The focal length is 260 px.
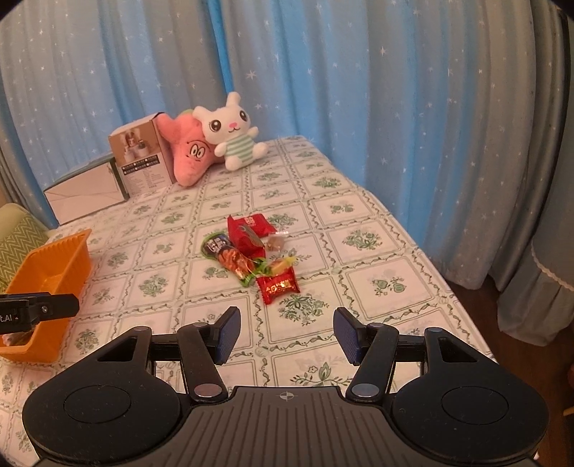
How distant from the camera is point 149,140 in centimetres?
55.6

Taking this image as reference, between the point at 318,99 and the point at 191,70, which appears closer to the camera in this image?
the point at 191,70

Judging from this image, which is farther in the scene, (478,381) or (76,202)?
(76,202)

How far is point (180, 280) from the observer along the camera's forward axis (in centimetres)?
35.3

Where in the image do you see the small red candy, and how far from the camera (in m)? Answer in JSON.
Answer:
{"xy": [279, 286], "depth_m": 0.301}

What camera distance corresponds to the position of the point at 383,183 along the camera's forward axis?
89.1 cm

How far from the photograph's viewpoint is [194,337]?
0.273ft

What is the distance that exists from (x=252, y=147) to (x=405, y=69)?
20.75 inches

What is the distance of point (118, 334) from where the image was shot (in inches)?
11.35

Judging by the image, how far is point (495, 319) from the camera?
0.942 m

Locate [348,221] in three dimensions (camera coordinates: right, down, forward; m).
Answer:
(0.094, -0.041, 0.399)

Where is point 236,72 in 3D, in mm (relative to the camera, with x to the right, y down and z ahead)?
(-143, -510, 650)

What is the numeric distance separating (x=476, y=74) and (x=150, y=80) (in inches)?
43.91

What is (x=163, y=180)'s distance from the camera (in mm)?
625

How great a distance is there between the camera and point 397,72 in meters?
0.625

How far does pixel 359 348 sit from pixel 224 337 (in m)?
0.050

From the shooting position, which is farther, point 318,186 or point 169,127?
point 169,127

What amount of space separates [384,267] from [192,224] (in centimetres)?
32.8
